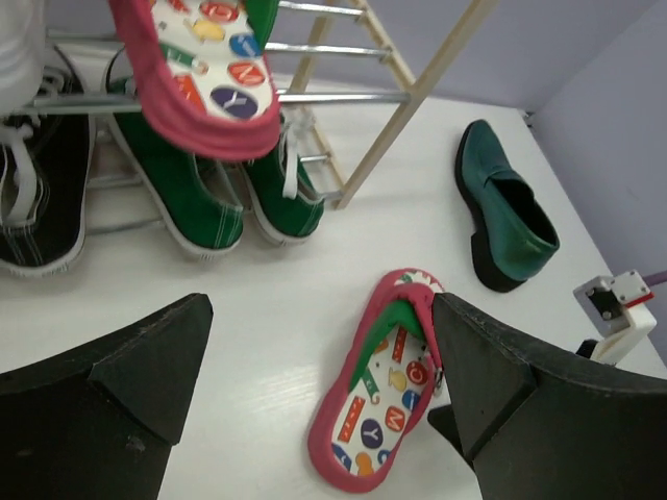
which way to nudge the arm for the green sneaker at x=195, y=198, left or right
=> Left.
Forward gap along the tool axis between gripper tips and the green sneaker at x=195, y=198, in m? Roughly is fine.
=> 0.19m.
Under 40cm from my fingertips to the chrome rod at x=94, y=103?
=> Yes.
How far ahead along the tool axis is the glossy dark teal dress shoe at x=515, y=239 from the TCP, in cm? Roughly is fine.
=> 27cm.
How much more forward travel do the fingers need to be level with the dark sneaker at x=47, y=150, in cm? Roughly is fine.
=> 20cm.
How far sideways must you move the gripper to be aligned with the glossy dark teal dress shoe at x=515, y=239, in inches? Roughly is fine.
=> Right: 9in.
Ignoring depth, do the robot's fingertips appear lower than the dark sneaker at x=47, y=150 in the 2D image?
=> Yes.
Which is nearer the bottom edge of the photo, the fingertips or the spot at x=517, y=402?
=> The spot at x=517, y=402.
